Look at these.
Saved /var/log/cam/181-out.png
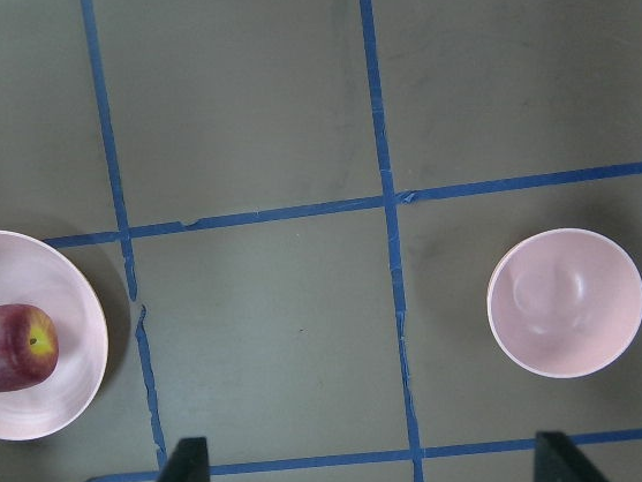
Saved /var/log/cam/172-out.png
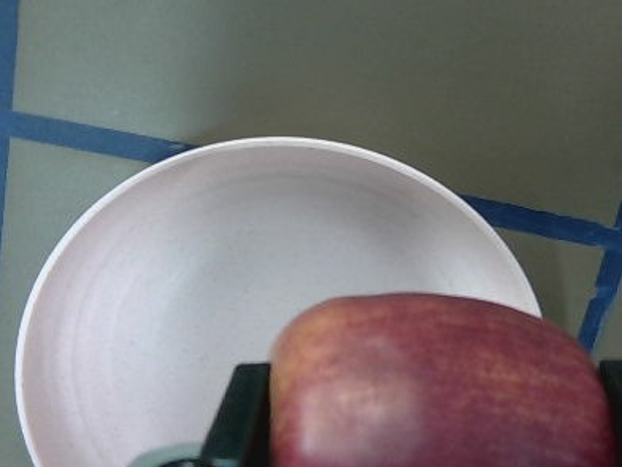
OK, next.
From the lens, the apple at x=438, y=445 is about thirteen centimetres away.
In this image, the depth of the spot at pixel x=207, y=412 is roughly thirty centimetres.
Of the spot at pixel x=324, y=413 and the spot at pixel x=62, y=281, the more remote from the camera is the spot at pixel x=62, y=281.
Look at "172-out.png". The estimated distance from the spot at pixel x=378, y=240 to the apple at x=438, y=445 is fifteen centimetres.
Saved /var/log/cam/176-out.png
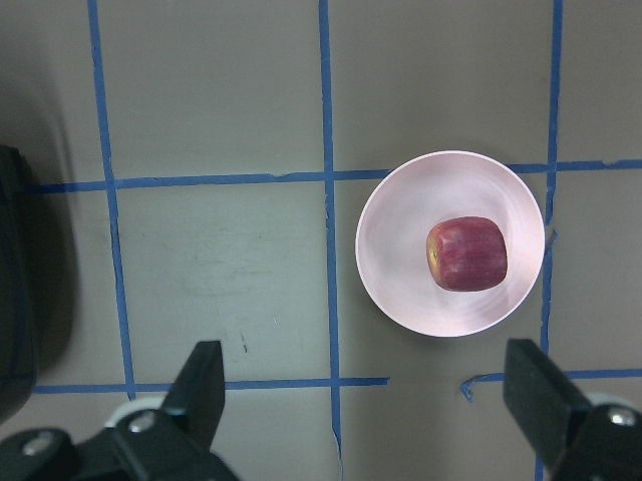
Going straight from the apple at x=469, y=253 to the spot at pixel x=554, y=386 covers thirty-three centimetres.
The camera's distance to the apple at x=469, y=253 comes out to forty-three centimetres.
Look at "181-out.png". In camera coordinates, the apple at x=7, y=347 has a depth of forty-three centimetres.
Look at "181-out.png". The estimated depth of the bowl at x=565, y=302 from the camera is forty-six centimetres.
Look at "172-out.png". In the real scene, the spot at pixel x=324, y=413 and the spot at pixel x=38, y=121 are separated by nineteen centimetres, point to point.
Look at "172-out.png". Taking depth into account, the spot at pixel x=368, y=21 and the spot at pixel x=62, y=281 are fourteen centimetres apart.
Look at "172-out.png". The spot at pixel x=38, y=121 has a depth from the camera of twenty-eight centimetres.
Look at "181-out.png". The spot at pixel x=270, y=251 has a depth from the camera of forty-eight centimetres.
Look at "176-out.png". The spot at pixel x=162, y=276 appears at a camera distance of fifty-two centimetres.
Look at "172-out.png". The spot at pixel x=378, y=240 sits twenty-eight centimetres from the camera.
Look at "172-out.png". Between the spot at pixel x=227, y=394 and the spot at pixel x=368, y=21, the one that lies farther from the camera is the spot at pixel x=368, y=21.
